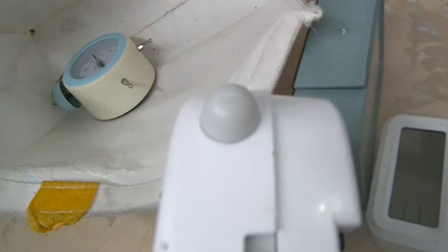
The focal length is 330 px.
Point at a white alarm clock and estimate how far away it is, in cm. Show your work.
Position in the image: (107, 79)
Edges: (88, 110), (131, 40)
Span in the image = sqrt((131 - 88)^2 + (110 - 40)^2) = 82 px
Actual span: about 8.4 cm
Depth = focal length * actual span / span in the image = 330 * 8.4 / 82 = 33.8 cm
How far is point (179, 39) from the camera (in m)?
0.414
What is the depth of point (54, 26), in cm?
40.4
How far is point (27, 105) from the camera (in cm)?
35.2
